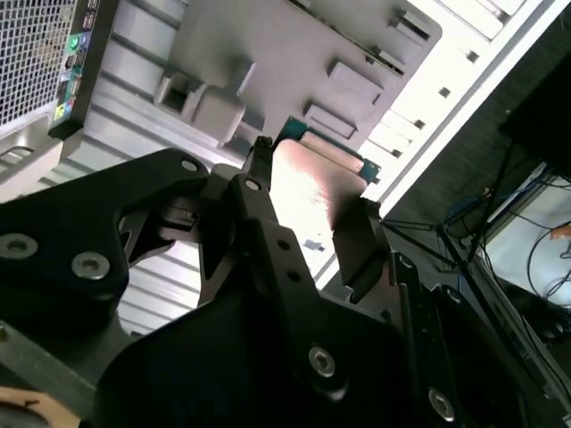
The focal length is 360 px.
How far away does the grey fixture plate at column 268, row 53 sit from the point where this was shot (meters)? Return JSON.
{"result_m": 0.342}
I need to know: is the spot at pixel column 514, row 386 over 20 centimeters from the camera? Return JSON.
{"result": false}
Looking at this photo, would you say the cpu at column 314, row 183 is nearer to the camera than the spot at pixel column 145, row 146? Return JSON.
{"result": true}
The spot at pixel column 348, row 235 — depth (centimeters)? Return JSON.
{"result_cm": 14.9}
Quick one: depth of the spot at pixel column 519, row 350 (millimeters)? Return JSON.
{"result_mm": 1040}
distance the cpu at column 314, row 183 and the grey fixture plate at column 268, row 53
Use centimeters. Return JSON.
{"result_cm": 24.2}
